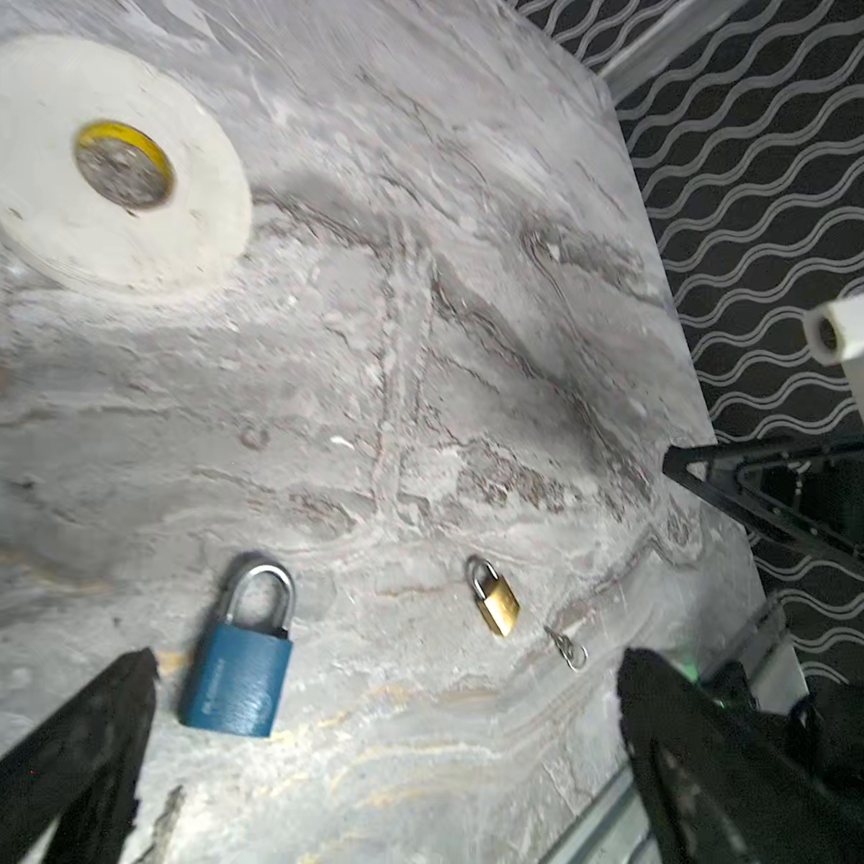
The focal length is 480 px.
The brass padlock at pixel (496, 601) sits 9 inches from the gripper's fingertips.
The blue padlock at pixel (241, 670) sits 5 inches from the gripper's fingertips.
The white tape roll at pixel (45, 85) sits 10 inches from the gripper's fingertips.
